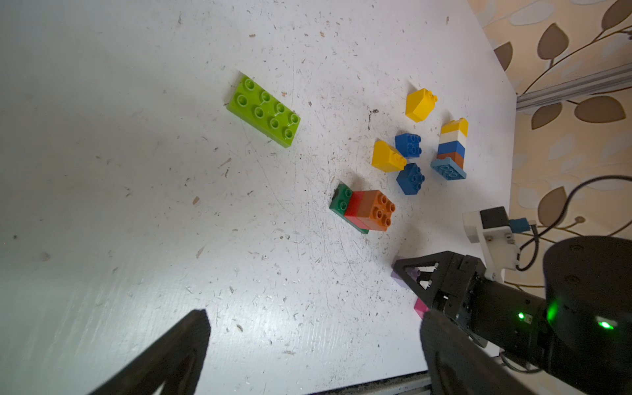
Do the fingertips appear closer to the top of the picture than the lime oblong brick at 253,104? no
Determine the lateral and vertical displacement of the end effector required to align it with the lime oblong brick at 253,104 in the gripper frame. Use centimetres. left by 5.4; up by 6.9
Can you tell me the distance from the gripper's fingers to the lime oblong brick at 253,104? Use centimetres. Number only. 17.0
